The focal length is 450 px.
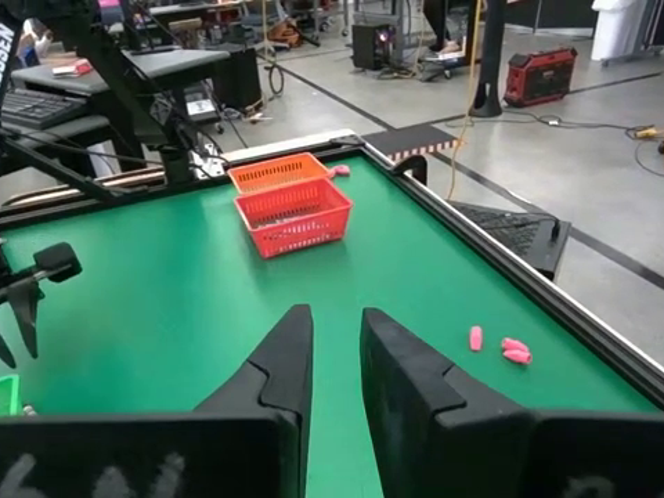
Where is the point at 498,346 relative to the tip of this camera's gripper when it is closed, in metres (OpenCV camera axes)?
(0.169, 0.081, 0.365)

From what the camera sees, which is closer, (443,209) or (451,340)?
(451,340)

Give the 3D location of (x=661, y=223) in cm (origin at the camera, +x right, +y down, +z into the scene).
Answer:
(149.2, -11.6, 215.9)

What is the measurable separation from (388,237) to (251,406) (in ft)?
1.99

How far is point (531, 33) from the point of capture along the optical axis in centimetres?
508.1

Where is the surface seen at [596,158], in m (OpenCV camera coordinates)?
(1.546, -0.532, 2.760)

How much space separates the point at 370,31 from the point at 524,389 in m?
4.69

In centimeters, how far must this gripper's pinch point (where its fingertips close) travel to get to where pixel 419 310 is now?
43.1

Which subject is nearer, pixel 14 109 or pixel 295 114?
pixel 14 109

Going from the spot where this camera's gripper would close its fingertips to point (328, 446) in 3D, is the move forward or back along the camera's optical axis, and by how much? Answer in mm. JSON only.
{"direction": "forward", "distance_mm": 278}

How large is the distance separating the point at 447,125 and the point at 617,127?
1082mm

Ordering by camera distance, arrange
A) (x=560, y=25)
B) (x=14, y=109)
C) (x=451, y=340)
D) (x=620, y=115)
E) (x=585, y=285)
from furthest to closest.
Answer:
(x=560, y=25)
(x=620, y=115)
(x=585, y=285)
(x=14, y=109)
(x=451, y=340)

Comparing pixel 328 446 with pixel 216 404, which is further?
pixel 328 446

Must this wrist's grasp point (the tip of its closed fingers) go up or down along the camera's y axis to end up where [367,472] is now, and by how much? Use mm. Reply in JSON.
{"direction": "down", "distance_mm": 163}

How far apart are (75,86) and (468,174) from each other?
2127mm

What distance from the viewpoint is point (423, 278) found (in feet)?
1.89

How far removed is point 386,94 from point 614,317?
109.97 inches

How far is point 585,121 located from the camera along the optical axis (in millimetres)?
3247

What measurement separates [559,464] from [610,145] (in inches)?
133.09

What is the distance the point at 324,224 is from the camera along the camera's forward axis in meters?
0.63

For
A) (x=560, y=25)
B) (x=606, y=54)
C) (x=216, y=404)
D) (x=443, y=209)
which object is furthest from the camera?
(x=560, y=25)

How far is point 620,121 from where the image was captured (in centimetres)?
320.6

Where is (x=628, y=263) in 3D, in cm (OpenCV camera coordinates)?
(119.9, 5.9, 191.8)

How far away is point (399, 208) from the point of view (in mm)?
726

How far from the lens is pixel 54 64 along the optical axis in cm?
135.8

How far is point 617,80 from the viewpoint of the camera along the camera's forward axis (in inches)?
156.21

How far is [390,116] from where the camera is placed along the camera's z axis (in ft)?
11.27
